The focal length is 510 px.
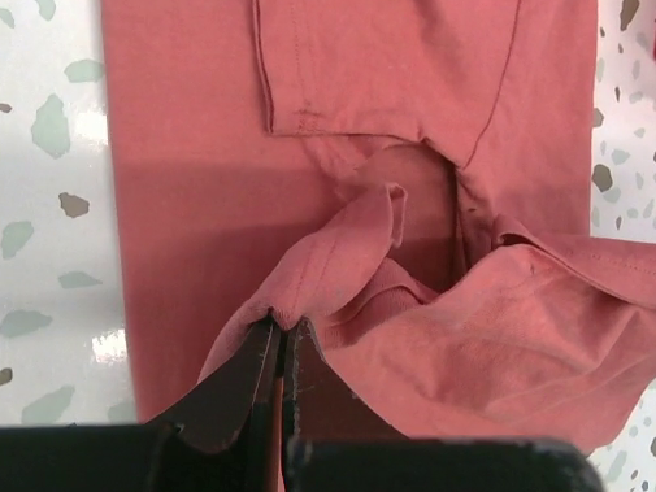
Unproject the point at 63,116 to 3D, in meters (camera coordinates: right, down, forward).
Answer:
(-0.097, -0.047, 0.181)

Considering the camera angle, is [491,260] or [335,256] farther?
[491,260]

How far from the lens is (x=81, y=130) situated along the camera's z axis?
18.4 cm

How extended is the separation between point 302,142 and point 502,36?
0.378 ft

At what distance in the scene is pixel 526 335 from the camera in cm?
20.6

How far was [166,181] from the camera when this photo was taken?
197mm

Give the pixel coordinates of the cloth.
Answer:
[435, 314]

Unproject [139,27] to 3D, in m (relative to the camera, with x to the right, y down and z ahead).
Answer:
(-0.071, -0.083, 0.188)

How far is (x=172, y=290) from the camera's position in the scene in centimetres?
20.4

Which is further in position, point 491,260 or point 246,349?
point 491,260

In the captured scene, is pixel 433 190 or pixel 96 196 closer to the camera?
pixel 96 196

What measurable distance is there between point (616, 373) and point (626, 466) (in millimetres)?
202

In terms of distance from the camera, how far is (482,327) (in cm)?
21.0

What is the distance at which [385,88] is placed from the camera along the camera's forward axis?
0.227 meters

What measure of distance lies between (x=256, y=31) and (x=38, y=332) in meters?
0.145

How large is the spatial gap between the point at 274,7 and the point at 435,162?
0.345 feet

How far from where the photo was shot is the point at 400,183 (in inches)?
9.62

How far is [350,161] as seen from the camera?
8.96 inches
